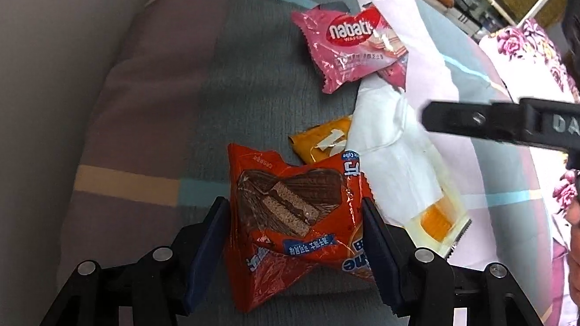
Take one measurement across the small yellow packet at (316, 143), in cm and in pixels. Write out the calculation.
Physical size ≈ 3.6 cm
Edge pixels: (294, 152), (347, 132)
Size in pixels = √((347 − 294)² + (152 − 132)²) = 57 px
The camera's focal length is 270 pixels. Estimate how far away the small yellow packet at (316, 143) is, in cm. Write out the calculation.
Distance from the camera = focal length × physical size / size in pixels = 270 × 3.6 / 57 = 17.1 cm
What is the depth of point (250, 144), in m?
0.162
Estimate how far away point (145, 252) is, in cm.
11.2
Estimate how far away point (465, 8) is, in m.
1.357
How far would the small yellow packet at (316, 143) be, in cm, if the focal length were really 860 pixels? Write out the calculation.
Distance from the camera = focal length × physical size / size in pixels = 860 × 3.6 / 57 = 54.3 cm
